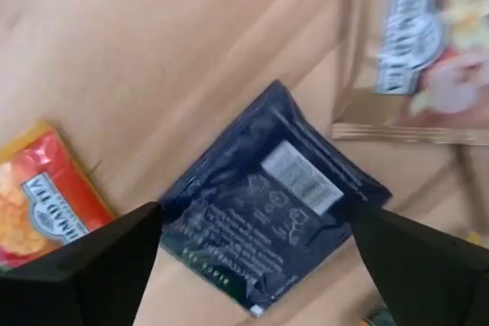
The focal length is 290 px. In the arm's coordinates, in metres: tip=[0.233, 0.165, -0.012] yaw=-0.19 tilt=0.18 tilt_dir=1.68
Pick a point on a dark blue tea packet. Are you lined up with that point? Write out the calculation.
Dark blue tea packet: pixel (257, 203)
Going straight down, the gripper lands at: (259, 216)
Gap right in the image ≈ -0.001 m
Gap up in the image ≈ 0.007 m
Image right, in the arm's axes = (cos(yaw), sin(yaw)) = (cos(-0.19), sin(-0.19)) = (0.982, -0.189)
Image up, in the arm's axes = (-sin(yaw), cos(yaw)) = (0.189, 0.982)
Move = gap right × image right + gap up × image up = -0.001 × (0.982, -0.189) + 0.007 × (0.189, 0.982) = (0.000, 0.007) m
Target = tip + move = (0.233, 0.165) + (0.000, 0.007) = (0.233, 0.172) m
Distance to move = √(0.000² + 0.007²) = 0.007 m
Lined up (within 0.02 m)? 0.007 < 0.02, so yes
